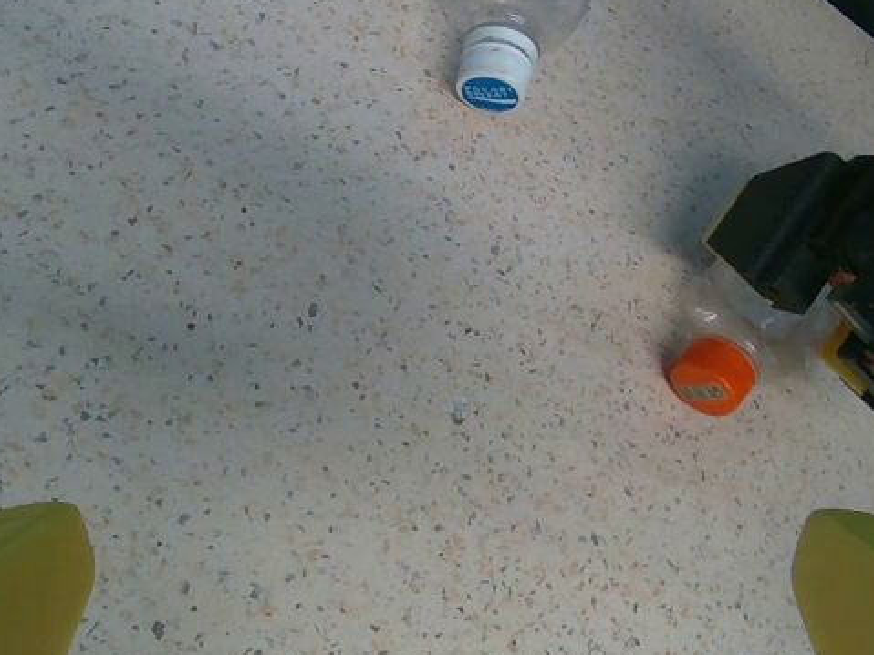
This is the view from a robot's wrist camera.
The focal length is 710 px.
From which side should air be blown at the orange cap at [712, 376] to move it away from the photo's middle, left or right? left
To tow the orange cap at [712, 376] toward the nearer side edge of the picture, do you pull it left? no
